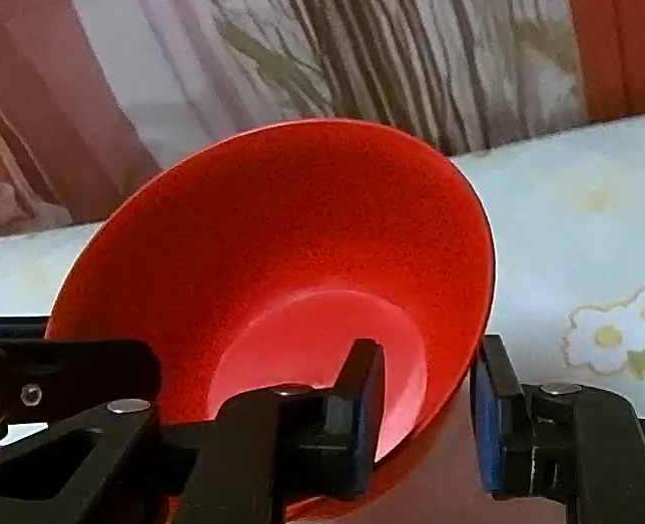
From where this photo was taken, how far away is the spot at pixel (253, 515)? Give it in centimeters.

It's 7.3cm away.

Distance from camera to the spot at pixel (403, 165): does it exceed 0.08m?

yes

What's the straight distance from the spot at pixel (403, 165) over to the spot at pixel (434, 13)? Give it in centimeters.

Straight line: 22.0cm.

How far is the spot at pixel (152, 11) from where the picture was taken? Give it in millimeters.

I'd estimate 413mm.

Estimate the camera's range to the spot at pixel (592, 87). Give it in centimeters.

That's 36.5cm.

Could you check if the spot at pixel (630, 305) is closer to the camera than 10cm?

no

